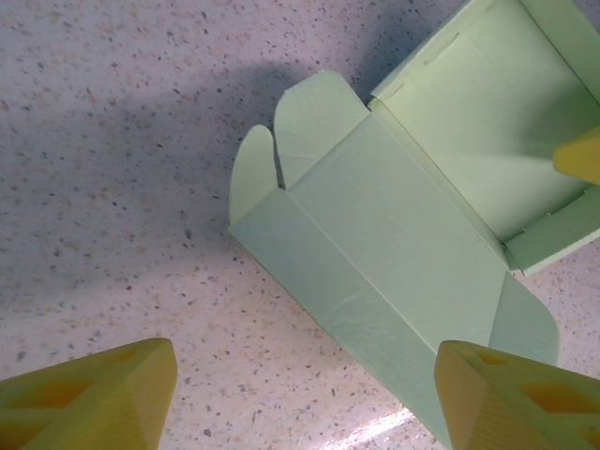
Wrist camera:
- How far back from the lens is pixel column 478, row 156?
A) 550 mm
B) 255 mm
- B
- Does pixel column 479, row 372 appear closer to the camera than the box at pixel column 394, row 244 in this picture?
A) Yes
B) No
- A
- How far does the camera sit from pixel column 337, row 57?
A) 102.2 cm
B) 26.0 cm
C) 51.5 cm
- B
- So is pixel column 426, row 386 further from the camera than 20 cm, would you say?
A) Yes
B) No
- B
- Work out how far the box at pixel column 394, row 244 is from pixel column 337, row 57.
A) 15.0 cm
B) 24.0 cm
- A
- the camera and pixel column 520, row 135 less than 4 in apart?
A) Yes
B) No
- B
